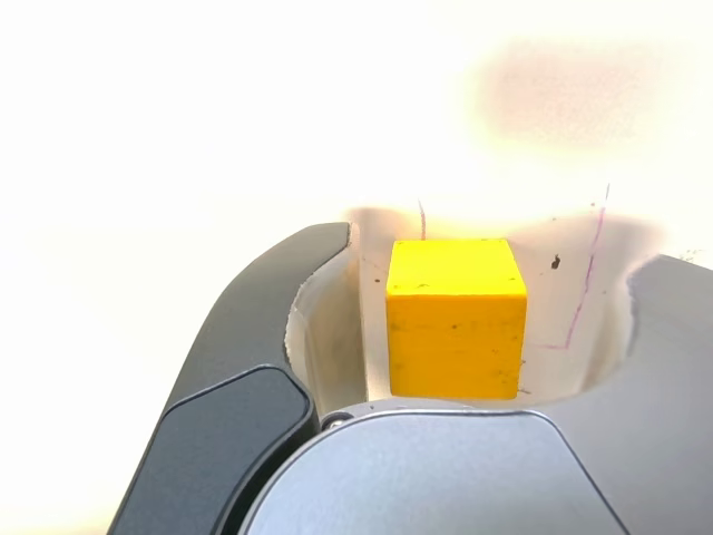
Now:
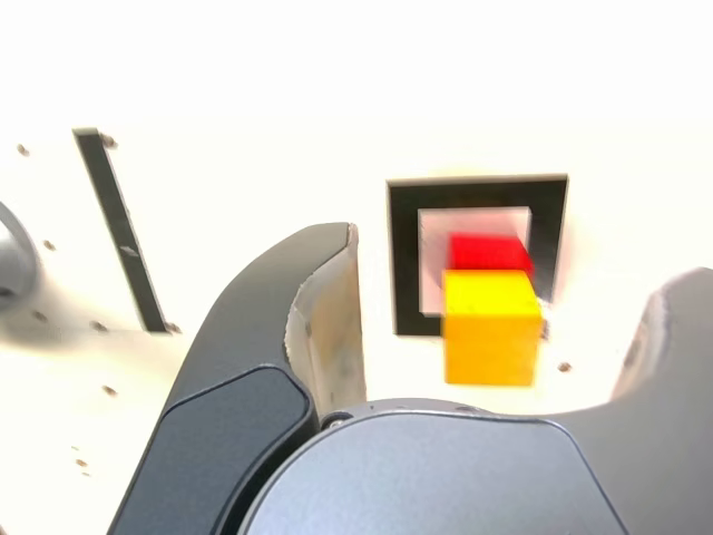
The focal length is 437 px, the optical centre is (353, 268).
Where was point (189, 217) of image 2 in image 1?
out of view
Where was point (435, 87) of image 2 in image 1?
out of view
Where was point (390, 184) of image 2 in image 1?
out of view
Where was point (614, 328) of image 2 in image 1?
out of view
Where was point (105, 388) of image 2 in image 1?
out of view
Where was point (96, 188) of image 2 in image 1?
out of view
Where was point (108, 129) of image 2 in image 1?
out of view
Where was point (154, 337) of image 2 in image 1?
out of view
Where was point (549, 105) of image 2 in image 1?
out of view
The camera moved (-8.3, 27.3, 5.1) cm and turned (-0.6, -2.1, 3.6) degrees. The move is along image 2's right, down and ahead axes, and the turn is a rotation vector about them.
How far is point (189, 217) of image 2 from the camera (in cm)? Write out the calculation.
In image 1: out of view, so can't triangulate
Estimated depth ≈ 28.0 cm
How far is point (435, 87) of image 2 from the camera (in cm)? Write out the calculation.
In image 1: out of view, so can't triangulate
Estimated depth ≈ 22.3 cm
